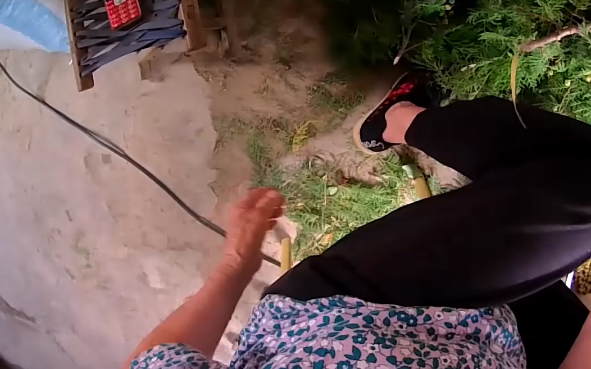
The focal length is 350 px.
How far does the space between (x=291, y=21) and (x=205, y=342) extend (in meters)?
0.591

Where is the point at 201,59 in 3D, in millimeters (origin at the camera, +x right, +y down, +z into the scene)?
(-202, -271, 692)

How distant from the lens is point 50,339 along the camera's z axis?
1.018m

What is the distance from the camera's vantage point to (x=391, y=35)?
1.719 ft

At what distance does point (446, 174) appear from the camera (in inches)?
26.52

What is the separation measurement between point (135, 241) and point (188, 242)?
0.158 m

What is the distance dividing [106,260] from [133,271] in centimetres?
9.5

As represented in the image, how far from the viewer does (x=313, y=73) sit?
670 millimetres

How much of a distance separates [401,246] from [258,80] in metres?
0.503

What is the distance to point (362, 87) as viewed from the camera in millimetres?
657

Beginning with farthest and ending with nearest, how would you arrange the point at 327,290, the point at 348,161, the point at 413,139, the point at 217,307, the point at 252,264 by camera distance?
the point at 348,161
the point at 413,139
the point at 252,264
the point at 217,307
the point at 327,290

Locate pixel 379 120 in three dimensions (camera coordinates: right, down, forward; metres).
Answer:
(0.138, -0.107, 0.558)

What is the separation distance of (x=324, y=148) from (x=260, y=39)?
261 millimetres

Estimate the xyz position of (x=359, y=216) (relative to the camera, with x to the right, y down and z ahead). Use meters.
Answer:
(0.134, 0.067, 0.713)

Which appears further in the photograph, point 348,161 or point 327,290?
point 348,161

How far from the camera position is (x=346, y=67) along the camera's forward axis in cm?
64.8

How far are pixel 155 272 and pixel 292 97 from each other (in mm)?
565

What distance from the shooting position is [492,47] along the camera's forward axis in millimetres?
500

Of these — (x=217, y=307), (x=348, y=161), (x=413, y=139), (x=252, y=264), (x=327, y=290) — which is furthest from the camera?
(x=348, y=161)

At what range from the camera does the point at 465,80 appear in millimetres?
540

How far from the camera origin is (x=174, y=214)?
30.87 inches

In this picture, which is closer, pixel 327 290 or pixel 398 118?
pixel 327 290

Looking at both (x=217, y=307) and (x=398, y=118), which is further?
(x=398, y=118)
